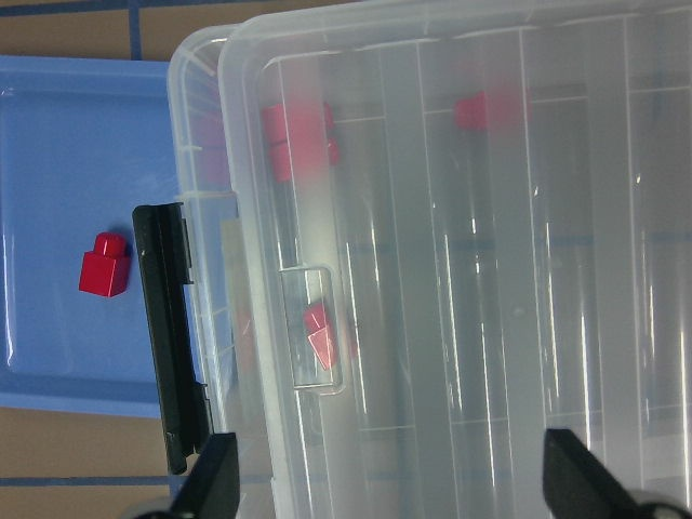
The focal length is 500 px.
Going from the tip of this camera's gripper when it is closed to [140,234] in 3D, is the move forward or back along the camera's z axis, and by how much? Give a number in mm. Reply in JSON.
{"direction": "forward", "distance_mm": 150}

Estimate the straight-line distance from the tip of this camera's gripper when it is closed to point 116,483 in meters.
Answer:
0.478

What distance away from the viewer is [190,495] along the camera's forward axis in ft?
0.370

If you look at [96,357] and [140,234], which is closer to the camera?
[140,234]

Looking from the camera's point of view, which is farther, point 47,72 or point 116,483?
point 116,483

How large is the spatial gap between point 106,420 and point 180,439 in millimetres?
239

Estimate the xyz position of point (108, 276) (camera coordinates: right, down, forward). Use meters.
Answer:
(-0.224, 0.014, 0.467)

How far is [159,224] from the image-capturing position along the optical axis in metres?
0.316

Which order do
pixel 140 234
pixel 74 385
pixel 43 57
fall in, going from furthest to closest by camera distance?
pixel 74 385 > pixel 43 57 > pixel 140 234

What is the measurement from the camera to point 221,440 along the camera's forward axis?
13.8 cm

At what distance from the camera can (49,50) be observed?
0.474 m

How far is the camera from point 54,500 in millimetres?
529

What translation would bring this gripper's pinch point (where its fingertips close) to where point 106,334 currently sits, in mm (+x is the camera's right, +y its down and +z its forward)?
(-256, 16, 344)

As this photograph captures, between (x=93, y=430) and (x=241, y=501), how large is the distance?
0.830 ft

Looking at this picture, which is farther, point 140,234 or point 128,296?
point 128,296

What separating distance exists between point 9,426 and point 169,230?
367 millimetres

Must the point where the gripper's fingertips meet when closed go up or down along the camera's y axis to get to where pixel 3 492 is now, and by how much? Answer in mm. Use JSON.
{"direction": "down", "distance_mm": 189}

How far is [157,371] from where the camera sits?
12.69 inches

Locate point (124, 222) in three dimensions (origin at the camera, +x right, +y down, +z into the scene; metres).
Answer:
(-0.219, -0.039, 0.491)

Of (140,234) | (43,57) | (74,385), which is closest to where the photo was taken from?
(140,234)

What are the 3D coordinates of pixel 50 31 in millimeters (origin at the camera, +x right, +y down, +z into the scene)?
(-282, -217, 472)

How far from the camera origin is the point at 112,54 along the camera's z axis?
472 millimetres

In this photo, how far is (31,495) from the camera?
530mm

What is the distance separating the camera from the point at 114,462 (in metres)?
0.521

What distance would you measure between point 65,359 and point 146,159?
22.1cm

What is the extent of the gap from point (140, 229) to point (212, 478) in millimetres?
223

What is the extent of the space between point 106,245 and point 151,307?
0.611 feet
